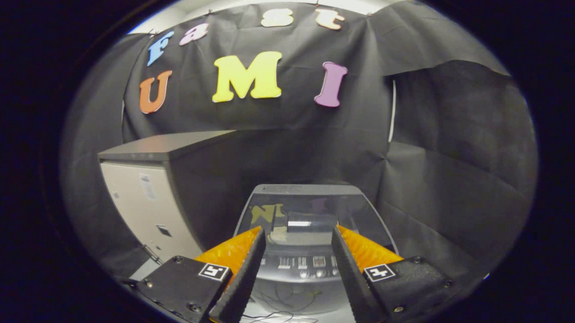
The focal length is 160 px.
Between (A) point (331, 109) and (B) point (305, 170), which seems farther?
(B) point (305, 170)

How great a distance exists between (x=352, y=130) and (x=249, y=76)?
0.651 metres

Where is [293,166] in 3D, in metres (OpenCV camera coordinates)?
(0.035, 0.032, 0.916)

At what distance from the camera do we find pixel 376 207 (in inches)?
31.93

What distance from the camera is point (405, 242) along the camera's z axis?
544 mm

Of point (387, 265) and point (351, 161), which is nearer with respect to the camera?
point (387, 265)

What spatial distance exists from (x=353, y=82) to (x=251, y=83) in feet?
1.828

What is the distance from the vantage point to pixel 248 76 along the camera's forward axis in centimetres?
69.4

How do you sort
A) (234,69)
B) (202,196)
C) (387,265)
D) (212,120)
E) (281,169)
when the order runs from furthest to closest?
(281,169) → (212,120) → (234,69) → (202,196) → (387,265)

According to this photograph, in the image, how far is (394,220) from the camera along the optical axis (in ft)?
2.161

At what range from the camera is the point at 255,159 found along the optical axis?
88.1cm

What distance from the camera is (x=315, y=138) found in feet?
2.840

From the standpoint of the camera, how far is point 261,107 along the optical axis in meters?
0.777

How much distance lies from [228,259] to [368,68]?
40.78 inches

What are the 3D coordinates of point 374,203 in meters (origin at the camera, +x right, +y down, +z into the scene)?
(0.517, 0.287, 0.831)

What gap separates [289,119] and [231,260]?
0.803 metres

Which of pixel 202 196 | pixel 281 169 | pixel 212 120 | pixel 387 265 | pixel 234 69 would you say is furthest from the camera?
pixel 281 169

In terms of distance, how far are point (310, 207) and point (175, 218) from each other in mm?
361

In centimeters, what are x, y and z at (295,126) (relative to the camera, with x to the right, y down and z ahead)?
(3.8, -21.5, 83.2)

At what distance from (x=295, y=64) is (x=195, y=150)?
732mm

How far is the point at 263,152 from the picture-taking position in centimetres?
87.1

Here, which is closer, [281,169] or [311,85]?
[311,85]

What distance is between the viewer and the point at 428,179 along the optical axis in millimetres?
513
